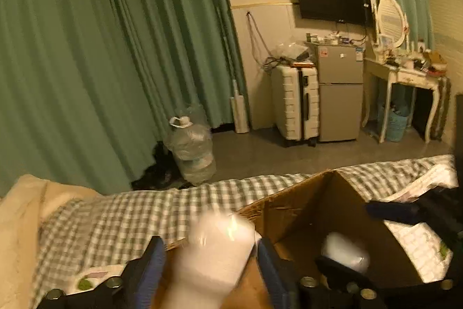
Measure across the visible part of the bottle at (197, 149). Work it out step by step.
Actual span ≈ 27.1 cm
Opposite edges: (173, 153), (211, 147)
Span in pixels = sqrt((211 - 173)^2 + (153 - 147)^2) = 38 px
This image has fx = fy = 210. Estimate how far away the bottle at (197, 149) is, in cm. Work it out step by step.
Distance = focal length * actual span / span in pixels = 210 * 27.1 / 38 = 149.8 cm
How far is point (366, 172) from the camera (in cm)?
31.9
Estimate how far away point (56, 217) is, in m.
0.411
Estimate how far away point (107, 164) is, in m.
1.241
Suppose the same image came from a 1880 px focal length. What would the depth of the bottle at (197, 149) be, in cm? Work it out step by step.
Distance = focal length * actual span / span in pixels = 1880 * 27.1 / 38 = 1340.7 cm
